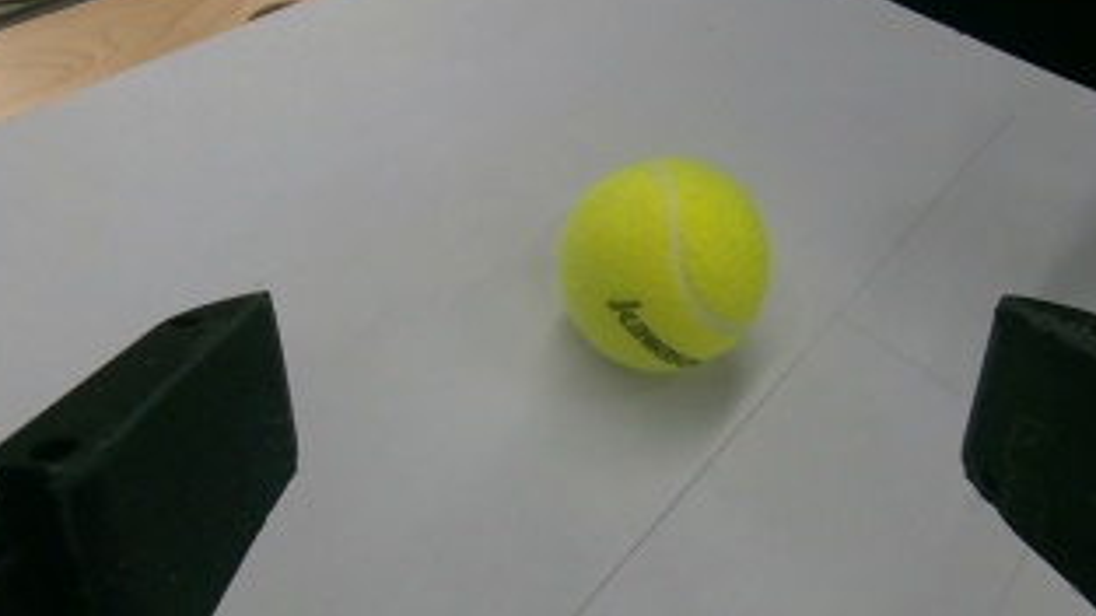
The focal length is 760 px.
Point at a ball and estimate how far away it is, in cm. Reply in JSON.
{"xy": [667, 250], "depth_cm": 21.3}
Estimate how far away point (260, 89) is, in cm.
32.6
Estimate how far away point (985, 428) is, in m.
0.092
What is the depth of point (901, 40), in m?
0.417
